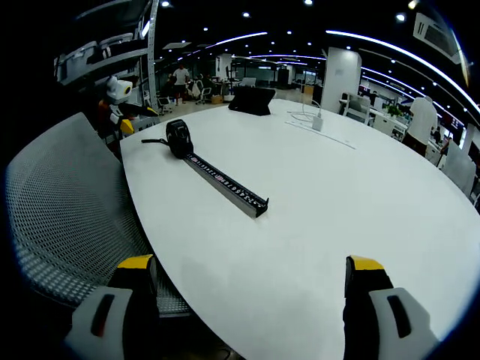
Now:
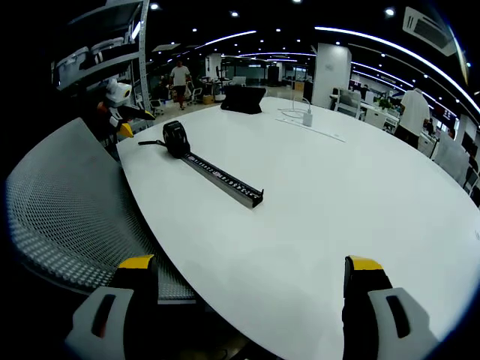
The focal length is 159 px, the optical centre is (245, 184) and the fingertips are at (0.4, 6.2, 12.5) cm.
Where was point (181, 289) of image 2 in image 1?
[176, 303]
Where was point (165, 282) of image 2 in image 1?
[162, 296]
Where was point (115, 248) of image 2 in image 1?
[109, 257]
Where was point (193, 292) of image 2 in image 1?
[186, 305]
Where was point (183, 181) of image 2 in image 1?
[184, 183]
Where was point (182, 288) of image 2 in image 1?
[176, 301]
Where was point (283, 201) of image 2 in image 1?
[288, 211]
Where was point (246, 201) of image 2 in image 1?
[249, 210]
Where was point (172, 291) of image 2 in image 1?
[168, 305]
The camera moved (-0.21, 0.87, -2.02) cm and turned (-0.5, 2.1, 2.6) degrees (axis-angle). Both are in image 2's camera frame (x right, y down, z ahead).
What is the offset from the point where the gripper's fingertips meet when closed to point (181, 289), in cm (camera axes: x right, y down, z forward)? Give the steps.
In image 1: (176, 303)
Lens distortion: too large to triangulate
Depth ~ 14.1 cm
Right of the camera ~ -7.2 cm
Down from the camera ~ 12.0 cm
Offset = (right, down, depth) - fingertips = (-7.2, 12.0, 14.1) - (0.4, 6.2, 12.5) = (-7.6, 5.8, 1.6) cm
Would the fingertips close on that exact spot? no
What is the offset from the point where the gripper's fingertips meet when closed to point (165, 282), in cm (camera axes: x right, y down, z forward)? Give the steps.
In image 1: (162, 296)
Lens distortion: too large to triangulate
Depth ~ 14.2 cm
Right of the camera ~ -9.3 cm
Down from the camera ~ 11.4 cm
Offset = (right, down, depth) - fingertips = (-9.3, 11.4, 14.2) - (0.4, 6.2, 12.5) = (-9.7, 5.2, 1.7) cm
Would the fingertips close on that exact spot? no
